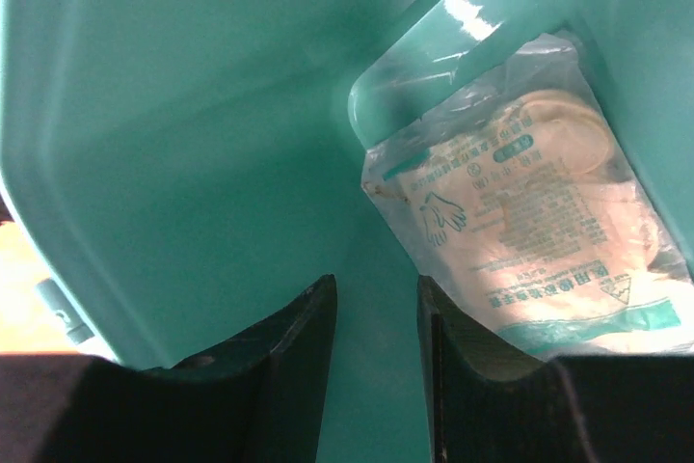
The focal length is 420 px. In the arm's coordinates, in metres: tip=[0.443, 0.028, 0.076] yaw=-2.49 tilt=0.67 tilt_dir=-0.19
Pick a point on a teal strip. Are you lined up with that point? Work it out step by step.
Teal strip: at (536, 337)
Where the gripper would land if lowered vertically: (427, 239)
Gap right in the picture ≈ 0.053 m
Gap up in the picture ≈ -0.036 m
Picture right, in the arm's axes = (cos(yaw), sin(yaw)) = (cos(-2.49), sin(-2.49)) = (-0.795, -0.606)
Picture up, in the arm's axes = (-sin(yaw), cos(yaw)) = (0.606, -0.795)
Move = gap right × picture right + gap up × picture up = 0.053 × (-0.795, -0.606) + (-0.036) × (0.606, -0.795) = (-0.064, -0.003) m
Goal = tip + move = (0.443, 0.028) + (-0.064, -0.003) = (0.379, 0.025) m
Length of the move = √((-0.064)² + (-0.003)²) = 0.064 m
Lined up (within 0.02 m)? 0.064 ≥ 0.02, so no
